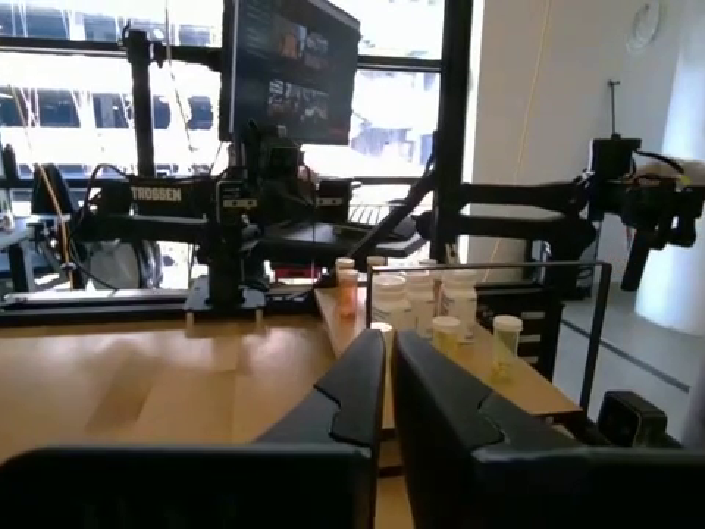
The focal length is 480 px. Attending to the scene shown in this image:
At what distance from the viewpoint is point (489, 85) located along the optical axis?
10.343 ft

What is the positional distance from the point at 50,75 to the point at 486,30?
2.782 m

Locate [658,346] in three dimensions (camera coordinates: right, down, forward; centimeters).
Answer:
(163.0, 43.5, 253.5)

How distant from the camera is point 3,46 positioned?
288.6 centimetres

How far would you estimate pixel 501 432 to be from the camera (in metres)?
0.061

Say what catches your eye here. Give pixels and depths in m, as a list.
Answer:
- bottles (458, 303): 0.545 m

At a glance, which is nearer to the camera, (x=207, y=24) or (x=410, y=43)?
(x=207, y=24)

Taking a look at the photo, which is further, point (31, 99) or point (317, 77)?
point (31, 99)

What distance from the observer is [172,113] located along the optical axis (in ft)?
9.252

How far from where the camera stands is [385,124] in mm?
3372

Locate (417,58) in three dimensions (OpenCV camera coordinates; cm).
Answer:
(44.8, -142.1, 328.7)

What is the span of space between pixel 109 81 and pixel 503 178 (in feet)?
8.878

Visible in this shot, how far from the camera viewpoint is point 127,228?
2.537 feet

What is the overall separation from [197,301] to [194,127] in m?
2.386

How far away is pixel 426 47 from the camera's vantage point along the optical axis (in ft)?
10.743

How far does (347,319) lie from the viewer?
62.0 cm

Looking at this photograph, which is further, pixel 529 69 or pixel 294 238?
pixel 529 69

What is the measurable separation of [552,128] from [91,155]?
10.209 feet
